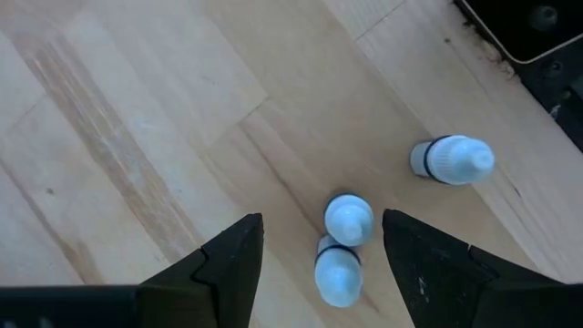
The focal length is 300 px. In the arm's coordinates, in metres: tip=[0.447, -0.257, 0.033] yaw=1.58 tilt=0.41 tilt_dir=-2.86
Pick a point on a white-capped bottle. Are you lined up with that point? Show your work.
White-capped bottle: at (337, 272)
Where the gripper would land: (321, 218)
Offset right in the picture ≈ 0.006 m
Offset up in the picture ≈ -0.018 m
Picture right, in the arm's axes = (cos(yaw), sin(yaw)) = (cos(1.58), sin(1.58)) = (-0.009, 1.000)
Picture up, in the arm's axes = (-sin(yaw), cos(yaw)) = (-1.000, -0.009)
Move = offset right × picture right + offset up × picture up = 0.006 × (-0.009, 1.000) + (-0.018) × (-1.000, -0.009) = (0.018, 0.006) m
Goal = tip + move = (0.447, -0.257) + (0.018, 0.006) = (0.465, -0.251) m
Distance to move = √(0.018² + 0.006²) = 0.019 m
Lined up (within 0.02 m)? 0.019 < 0.02, so yes
